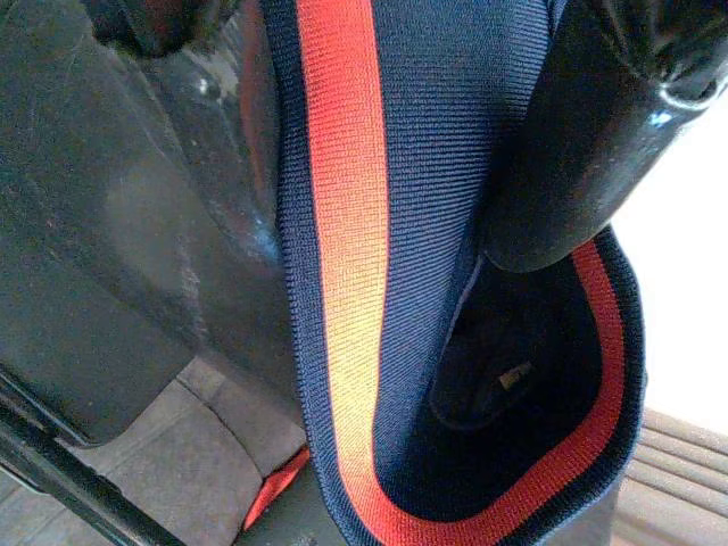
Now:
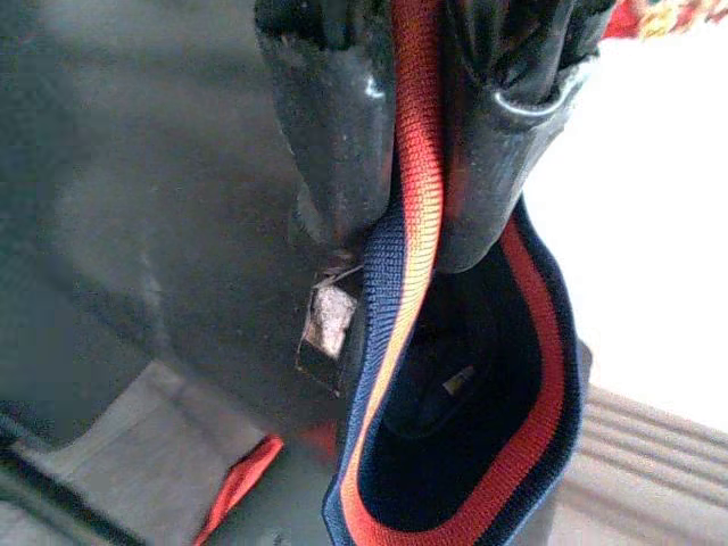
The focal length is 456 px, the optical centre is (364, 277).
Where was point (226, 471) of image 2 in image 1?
[261, 481]
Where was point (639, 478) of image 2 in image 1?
[704, 508]
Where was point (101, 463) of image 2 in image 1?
[138, 463]
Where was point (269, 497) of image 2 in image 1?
[302, 497]
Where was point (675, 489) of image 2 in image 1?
out of view
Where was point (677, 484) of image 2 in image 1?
out of view
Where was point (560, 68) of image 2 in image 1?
on the gripper
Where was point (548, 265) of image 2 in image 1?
on the gripper
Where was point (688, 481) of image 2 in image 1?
out of view
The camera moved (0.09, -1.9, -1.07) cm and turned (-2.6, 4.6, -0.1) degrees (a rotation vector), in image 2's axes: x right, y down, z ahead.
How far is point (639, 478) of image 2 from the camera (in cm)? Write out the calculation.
Match in image 1: (704, 508)
Lens distortion: small
With the camera's turn undone = (704, 508) rotated by (2.6, -4.6, 0.1) degrees = (644, 472)
Disparity in y = 472 - 478 = -6 px, too small to triangulate
Depth by eye: about 102.9 cm
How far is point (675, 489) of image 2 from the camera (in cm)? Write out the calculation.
Match in image 1: out of view, so can't triangulate
Depth by eye: about 102.0 cm
